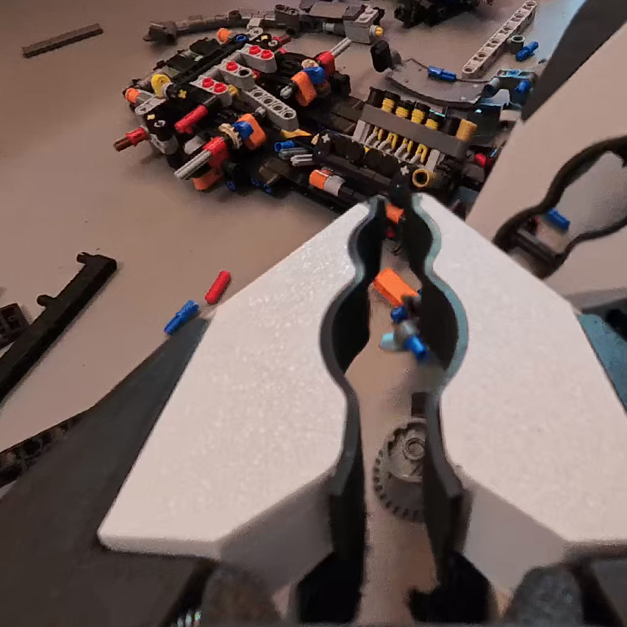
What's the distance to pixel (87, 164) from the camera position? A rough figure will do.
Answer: Depth: 32 cm.
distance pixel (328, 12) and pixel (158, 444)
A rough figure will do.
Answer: About 34 cm.
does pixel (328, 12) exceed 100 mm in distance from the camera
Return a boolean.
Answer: true
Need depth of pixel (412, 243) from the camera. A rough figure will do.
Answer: Roughly 12 cm from the viewpoint.
